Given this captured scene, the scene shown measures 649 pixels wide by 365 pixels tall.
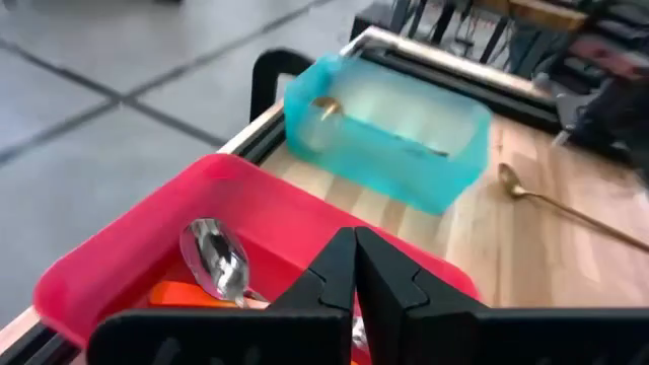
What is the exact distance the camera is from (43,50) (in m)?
1.85

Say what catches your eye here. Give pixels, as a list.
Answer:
- gold spoon (325,105)

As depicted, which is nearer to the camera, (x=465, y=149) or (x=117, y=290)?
(x=117, y=290)

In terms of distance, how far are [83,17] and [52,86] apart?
92.6 centimetres

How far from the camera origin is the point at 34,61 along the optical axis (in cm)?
175.8

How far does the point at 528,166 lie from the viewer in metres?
0.38

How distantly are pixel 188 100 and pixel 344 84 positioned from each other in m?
1.54

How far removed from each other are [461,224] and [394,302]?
0.840 ft

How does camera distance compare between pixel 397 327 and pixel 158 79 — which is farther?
pixel 158 79

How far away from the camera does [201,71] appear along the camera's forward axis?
1927 mm

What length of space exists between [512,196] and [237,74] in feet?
6.27

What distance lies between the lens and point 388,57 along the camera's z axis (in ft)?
1.64

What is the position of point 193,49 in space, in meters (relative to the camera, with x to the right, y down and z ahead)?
(-0.872, -0.893, 2.134)

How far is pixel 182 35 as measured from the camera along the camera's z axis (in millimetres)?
2257

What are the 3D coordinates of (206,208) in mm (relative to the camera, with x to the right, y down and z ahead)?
(-86, 16, 234)

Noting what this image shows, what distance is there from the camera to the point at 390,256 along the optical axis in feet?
0.27

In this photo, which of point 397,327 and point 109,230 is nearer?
point 397,327

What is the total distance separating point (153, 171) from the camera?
1.29m
